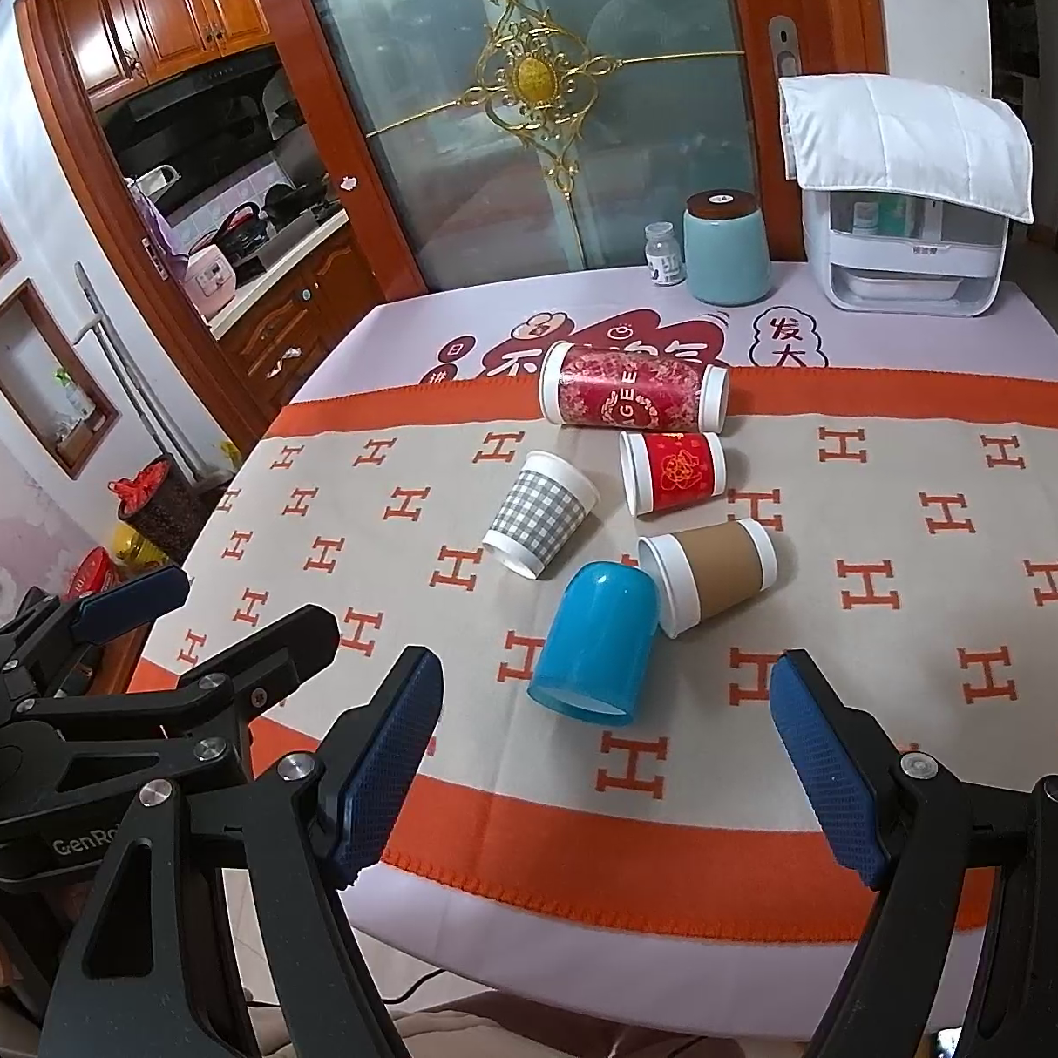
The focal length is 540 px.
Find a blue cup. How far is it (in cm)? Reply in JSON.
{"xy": [589, 674], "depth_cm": 32.3}
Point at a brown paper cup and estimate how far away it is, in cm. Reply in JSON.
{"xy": [705, 572], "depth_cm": 34.6}
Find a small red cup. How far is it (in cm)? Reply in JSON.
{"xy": [667, 470], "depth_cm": 41.4}
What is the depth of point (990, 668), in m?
0.306
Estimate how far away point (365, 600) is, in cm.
46.5
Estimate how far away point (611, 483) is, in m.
0.491
